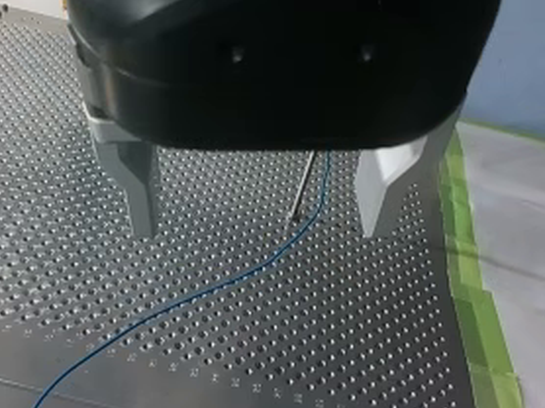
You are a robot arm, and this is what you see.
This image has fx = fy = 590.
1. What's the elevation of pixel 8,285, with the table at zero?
0.0 centimeters
